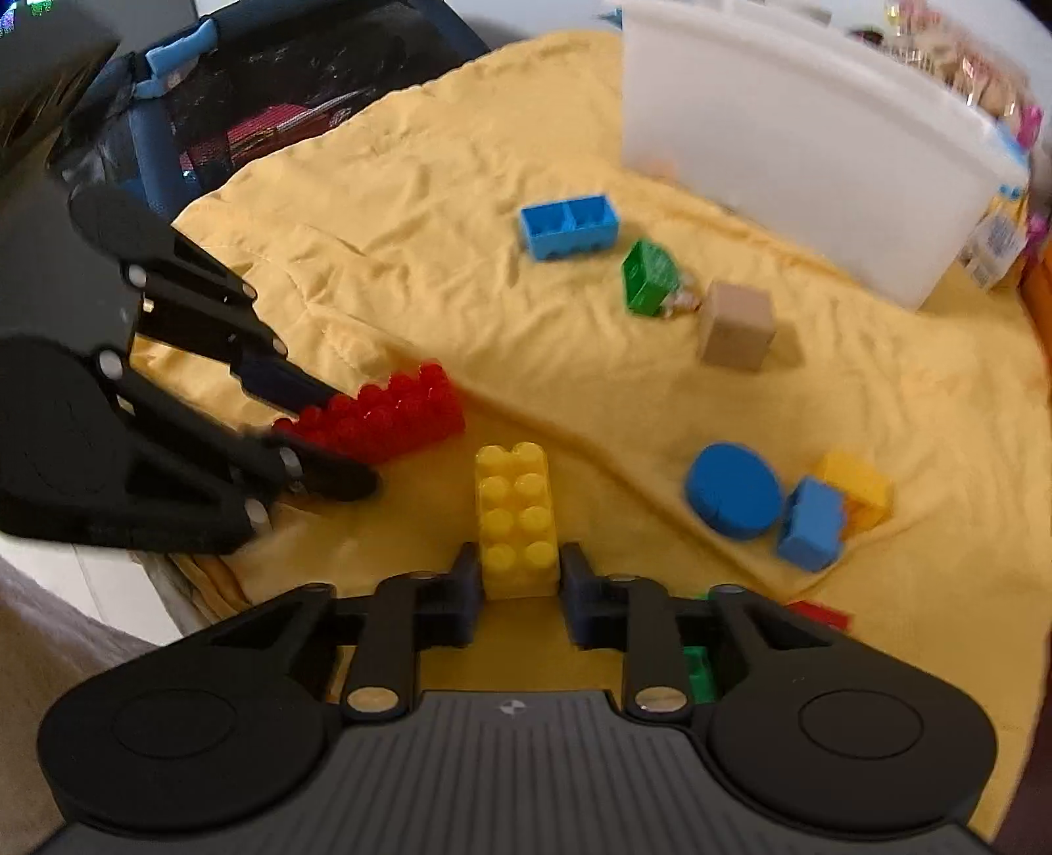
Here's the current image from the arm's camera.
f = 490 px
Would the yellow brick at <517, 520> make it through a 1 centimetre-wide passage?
No
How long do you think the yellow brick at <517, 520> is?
4.6 centimetres
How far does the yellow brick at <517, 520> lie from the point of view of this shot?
13.9 centimetres
